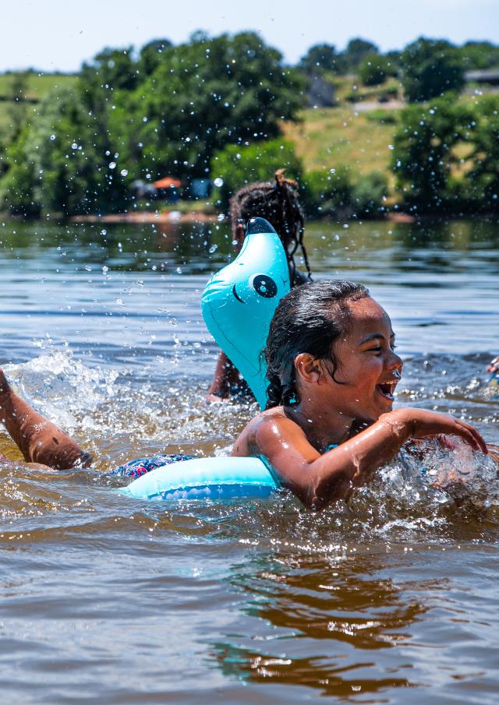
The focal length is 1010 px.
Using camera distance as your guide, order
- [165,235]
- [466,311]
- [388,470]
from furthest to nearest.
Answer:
[165,235], [466,311], [388,470]

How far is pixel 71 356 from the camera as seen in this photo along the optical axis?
822cm

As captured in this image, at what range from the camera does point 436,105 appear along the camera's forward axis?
60125mm

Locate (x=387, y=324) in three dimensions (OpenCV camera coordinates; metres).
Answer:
(0.51, -0.10, 3.75)

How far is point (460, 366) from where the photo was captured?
8805mm

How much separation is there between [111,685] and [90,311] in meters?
10.0

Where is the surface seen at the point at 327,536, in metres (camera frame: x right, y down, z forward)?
(0.29, 0.68, 3.72)

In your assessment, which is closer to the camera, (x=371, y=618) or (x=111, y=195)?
(x=371, y=618)

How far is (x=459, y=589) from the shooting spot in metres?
3.19

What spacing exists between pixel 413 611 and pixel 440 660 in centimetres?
33

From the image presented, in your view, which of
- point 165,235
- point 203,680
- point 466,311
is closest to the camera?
point 203,680

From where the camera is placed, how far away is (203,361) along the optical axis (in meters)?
9.12

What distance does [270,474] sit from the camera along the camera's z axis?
375cm

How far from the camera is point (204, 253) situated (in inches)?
936

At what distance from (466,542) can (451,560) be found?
246 mm

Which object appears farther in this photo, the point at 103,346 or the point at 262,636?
the point at 103,346

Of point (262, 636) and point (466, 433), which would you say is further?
point (466, 433)

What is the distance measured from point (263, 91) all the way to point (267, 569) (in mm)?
62221

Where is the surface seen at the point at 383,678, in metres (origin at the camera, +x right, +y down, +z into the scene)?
(0.34, 0.82, 2.55)

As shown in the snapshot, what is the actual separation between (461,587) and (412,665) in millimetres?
631

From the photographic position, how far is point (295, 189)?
6.60 meters

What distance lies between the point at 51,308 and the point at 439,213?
42403 mm

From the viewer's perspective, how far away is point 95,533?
3.75m
